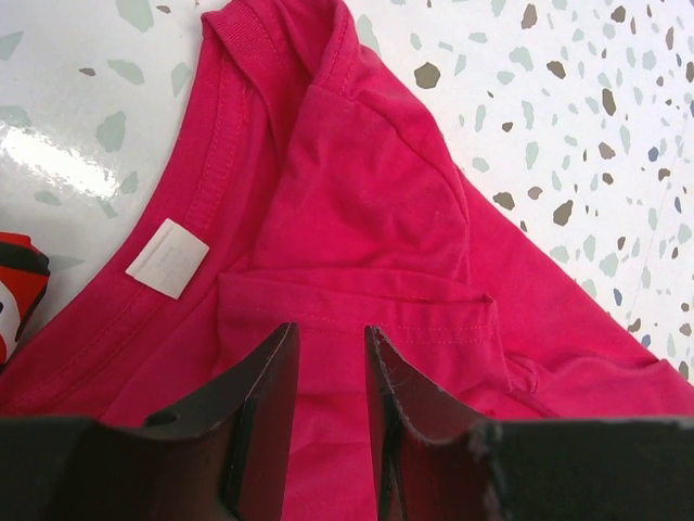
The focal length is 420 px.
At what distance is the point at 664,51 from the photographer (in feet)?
1.169

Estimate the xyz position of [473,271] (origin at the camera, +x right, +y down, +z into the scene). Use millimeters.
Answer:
(69, 5, 245)

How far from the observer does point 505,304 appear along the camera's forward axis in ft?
0.843

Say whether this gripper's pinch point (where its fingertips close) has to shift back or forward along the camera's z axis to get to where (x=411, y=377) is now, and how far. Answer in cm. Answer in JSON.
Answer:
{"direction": "back", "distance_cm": 5.2}

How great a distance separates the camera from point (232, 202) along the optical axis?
183 mm

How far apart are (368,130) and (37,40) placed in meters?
0.131

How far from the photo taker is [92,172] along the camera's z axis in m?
0.165

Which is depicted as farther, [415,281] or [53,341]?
[415,281]

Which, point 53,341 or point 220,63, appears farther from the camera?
point 220,63

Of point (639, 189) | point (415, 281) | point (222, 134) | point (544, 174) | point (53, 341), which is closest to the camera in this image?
point (53, 341)

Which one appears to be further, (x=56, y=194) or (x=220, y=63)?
(x=220, y=63)

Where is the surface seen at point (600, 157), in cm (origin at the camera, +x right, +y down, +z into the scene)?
(18.6, -8.0, 31.7)

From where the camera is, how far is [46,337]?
0.152 meters

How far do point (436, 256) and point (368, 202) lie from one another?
0.046 m

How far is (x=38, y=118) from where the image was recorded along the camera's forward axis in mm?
157

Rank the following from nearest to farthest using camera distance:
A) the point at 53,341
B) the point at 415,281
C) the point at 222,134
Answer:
the point at 53,341
the point at 222,134
the point at 415,281

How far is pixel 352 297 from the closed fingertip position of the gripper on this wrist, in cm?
5.6

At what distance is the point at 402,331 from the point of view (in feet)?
0.713

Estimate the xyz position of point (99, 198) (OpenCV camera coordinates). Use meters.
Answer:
(-0.101, -0.026, 0.166)

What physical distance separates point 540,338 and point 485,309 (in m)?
0.079

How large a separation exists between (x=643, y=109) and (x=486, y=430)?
409 millimetres

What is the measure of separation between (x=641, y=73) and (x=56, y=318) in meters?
0.429

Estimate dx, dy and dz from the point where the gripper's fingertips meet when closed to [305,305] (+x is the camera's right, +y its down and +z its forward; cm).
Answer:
(-1.4, -0.6, 4.1)

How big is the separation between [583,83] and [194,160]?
0.927ft

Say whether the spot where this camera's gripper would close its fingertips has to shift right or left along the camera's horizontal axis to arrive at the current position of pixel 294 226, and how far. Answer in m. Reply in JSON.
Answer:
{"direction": "left", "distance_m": 0.019}

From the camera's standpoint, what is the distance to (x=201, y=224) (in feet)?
0.590

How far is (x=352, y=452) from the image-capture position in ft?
0.710
